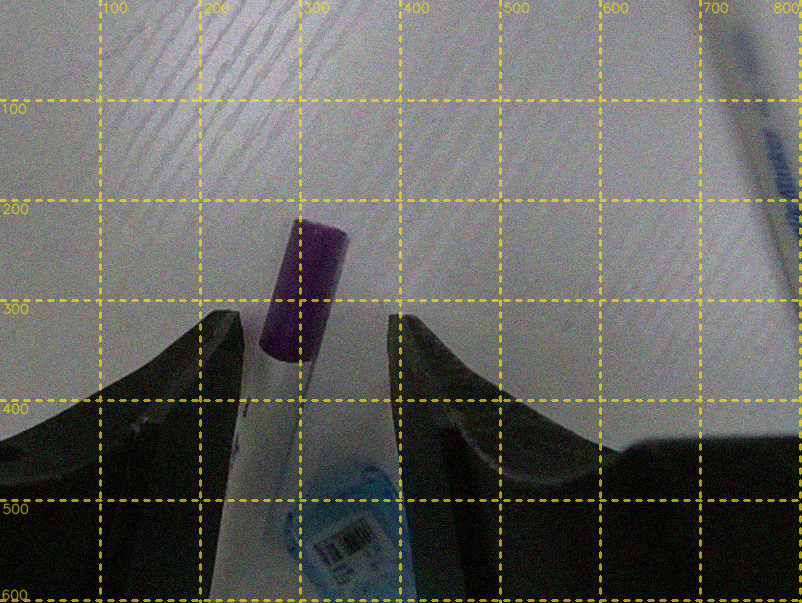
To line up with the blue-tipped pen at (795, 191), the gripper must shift right.
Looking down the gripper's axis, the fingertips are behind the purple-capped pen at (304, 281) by 6 millimeters.
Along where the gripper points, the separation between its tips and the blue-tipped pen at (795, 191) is 16 millimeters.
